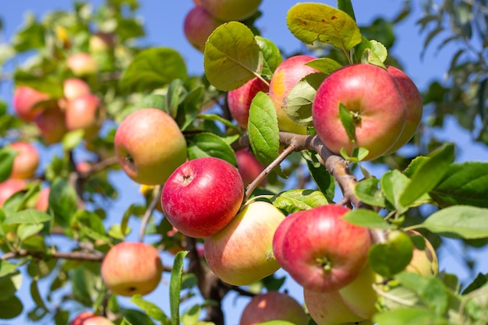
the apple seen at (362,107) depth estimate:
0.611 meters
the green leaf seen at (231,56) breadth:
0.051 meters
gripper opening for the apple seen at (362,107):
0.066 meters
